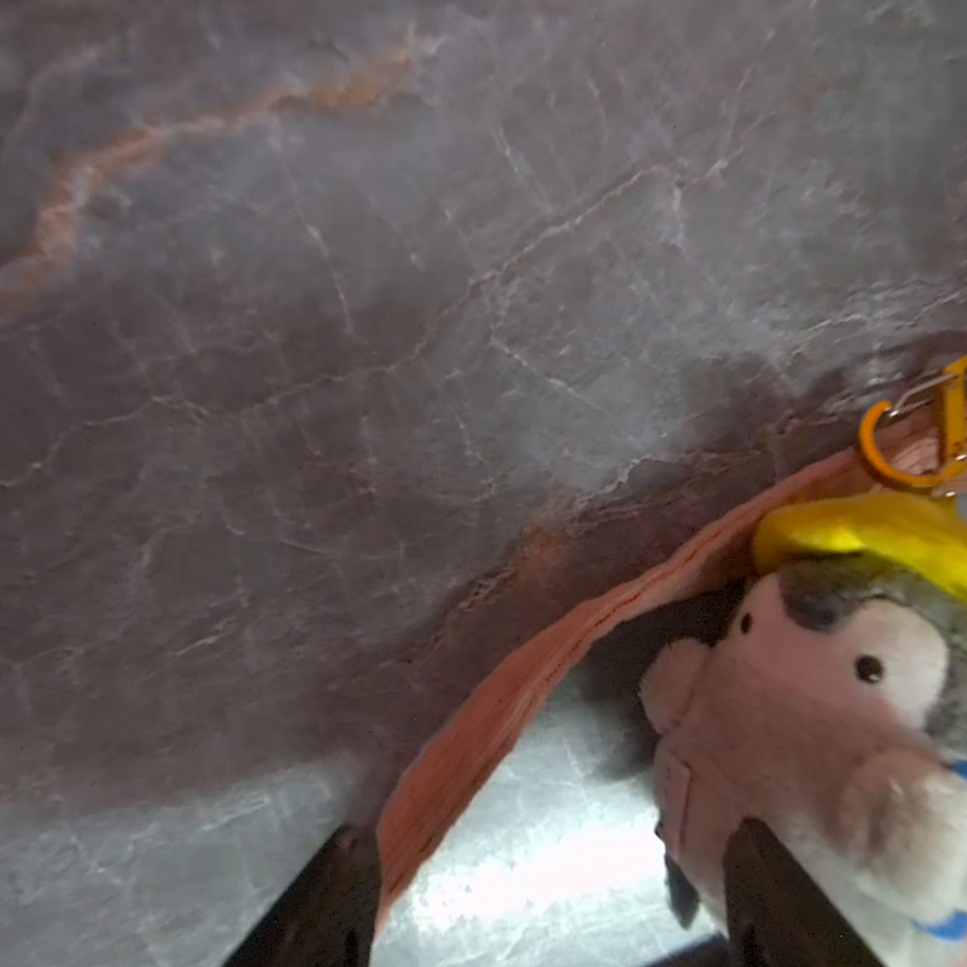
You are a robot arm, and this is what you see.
If someone pokes the left side of the yellow plush decoration near 906,527 from the camera's perspective, does it slide farther or closer with respect to the strap near 547,657?
Answer:
farther
To check whether a tray fits between them, you run a ruler from the yellow plush decoration near 906,527 toward the strap near 547,657. Which way in the picture does it point, left or right?
Answer:
left
